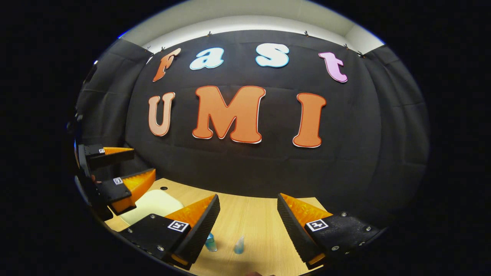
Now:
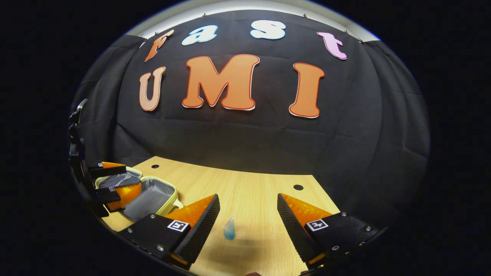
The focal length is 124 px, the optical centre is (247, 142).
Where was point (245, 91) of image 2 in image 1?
[252, 125]
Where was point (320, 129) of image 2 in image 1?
[322, 157]
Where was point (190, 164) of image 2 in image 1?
[198, 188]
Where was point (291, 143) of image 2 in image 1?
[294, 171]
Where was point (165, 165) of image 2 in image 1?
[174, 188]
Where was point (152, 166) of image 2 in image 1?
[160, 187]
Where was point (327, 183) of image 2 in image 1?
[329, 203]
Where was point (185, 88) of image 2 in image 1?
[195, 118]
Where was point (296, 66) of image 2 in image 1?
[300, 96]
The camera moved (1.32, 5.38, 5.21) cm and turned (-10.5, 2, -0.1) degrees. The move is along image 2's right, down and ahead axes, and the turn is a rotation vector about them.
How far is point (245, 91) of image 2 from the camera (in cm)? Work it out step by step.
Same point in image 1: (252, 125)
Lens distortion: too large to triangulate
Depth ≈ 50.2 cm
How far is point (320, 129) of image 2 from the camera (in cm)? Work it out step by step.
Same point in image 1: (322, 157)
Lens distortion: too large to triangulate
Depth ≈ 54.5 cm
